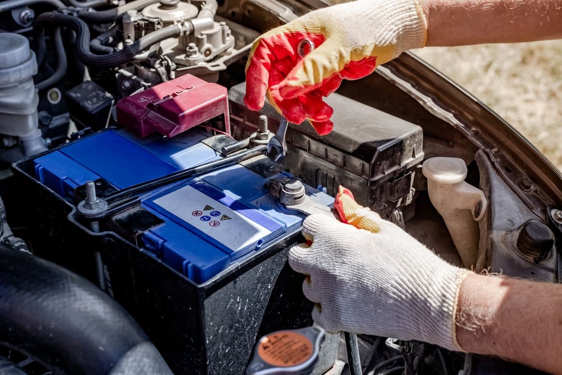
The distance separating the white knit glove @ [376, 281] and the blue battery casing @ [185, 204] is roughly 22.6 centimeters.
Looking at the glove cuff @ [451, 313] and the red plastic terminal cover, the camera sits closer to the glove cuff.
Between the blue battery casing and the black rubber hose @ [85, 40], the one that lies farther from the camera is the black rubber hose.
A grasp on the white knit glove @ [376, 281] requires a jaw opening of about 11.7 centimeters.
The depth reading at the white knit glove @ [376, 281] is 91.8 centimeters.
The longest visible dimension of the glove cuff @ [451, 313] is 8.1 centimeters.
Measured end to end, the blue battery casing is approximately 29.1 centimeters.
